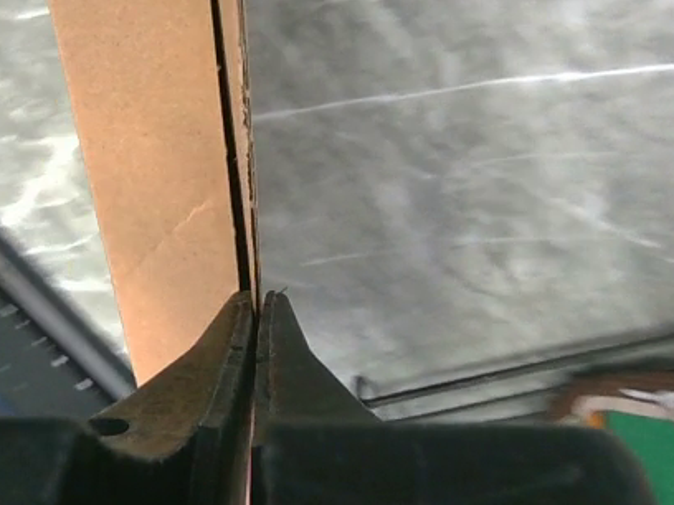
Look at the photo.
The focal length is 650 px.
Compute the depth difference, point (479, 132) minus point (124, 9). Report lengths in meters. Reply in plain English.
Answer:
Roughly 0.150 m farther from the camera.
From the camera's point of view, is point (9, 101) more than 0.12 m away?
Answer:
Yes.
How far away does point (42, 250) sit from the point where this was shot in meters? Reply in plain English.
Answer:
I'd estimate 0.311 m.
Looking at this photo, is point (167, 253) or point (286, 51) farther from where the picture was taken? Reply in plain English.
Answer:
point (286, 51)
